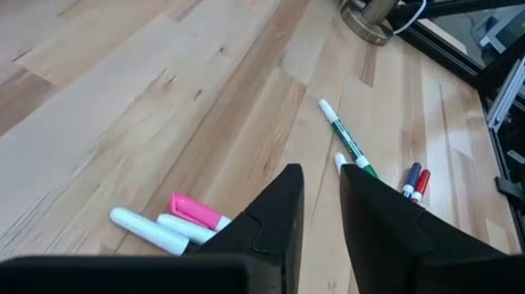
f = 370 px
Q: Moving at the same steady speed straight from the camera, which could the gripper reach last, the pink-capped marker seen at (193,211) or the green-and-white marker seen at (332,117)?
A: The green-and-white marker
Q: Is the gripper's left side, from the camera's view, the side facing the pink-capped marker seen at (193,211)?
A: Yes
Q: If this photo were flipped top to bottom, would the green-and-white marker seen at (332,117) appear to the right or left of the pink-capped marker seen at (193,211)?
A: Right
